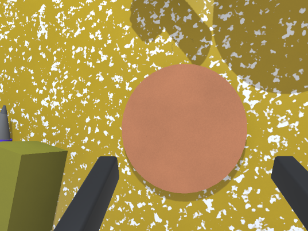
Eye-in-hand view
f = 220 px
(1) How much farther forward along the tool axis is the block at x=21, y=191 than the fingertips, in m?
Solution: 0.026
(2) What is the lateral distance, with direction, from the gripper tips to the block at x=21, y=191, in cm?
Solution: 11.1 to the left
